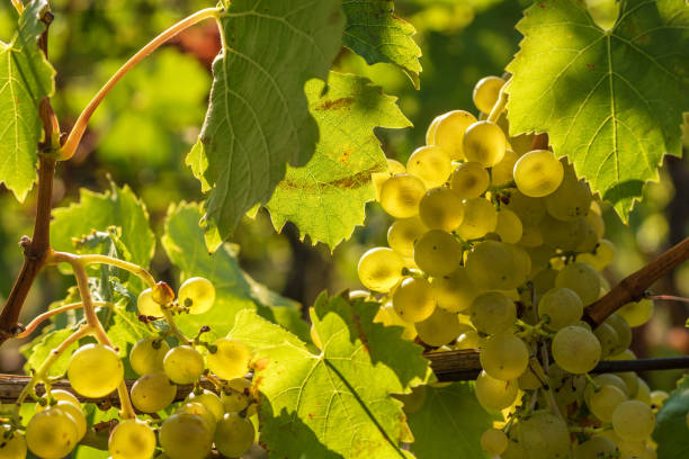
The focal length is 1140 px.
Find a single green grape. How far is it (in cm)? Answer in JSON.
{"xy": [95, 370], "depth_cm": 29.3}
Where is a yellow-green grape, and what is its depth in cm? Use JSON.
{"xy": [570, 197], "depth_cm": 34.3}
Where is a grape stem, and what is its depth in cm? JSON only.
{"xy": [123, 71], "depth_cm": 31.1}
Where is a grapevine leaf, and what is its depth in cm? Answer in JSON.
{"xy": [338, 160], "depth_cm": 33.3}
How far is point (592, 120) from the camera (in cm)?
34.4
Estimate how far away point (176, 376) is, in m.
0.30
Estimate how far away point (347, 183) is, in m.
0.34
